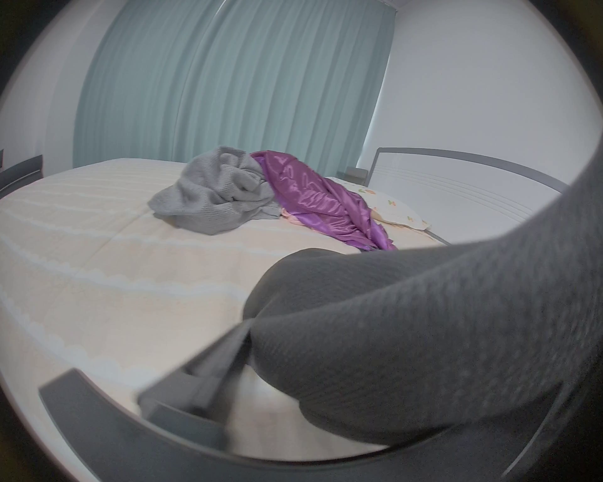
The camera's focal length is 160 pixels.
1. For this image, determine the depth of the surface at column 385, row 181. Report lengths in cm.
102.2 cm.
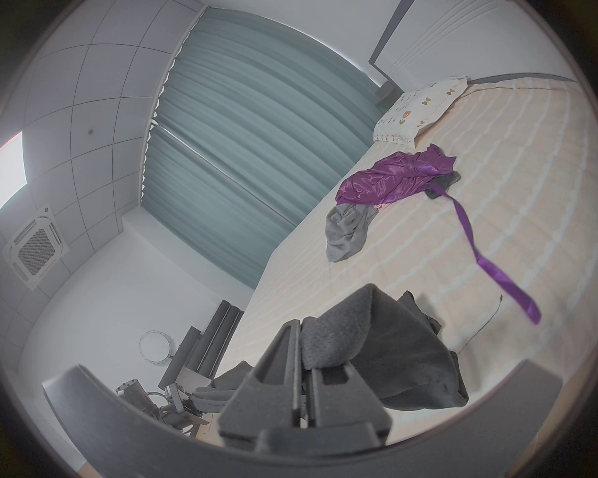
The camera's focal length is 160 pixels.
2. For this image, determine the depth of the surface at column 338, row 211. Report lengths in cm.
53.5 cm.
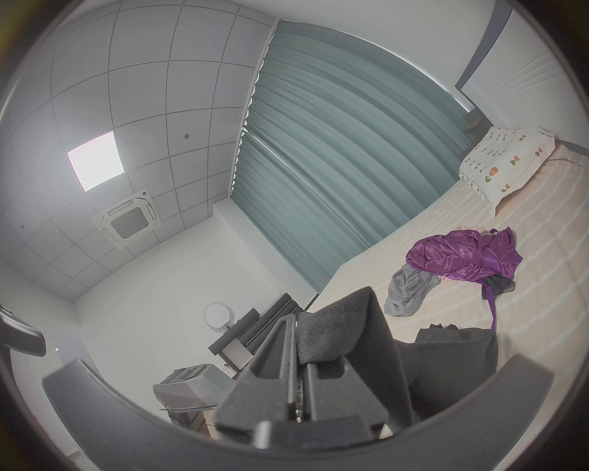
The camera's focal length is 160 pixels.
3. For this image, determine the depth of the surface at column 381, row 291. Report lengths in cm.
72.5 cm.
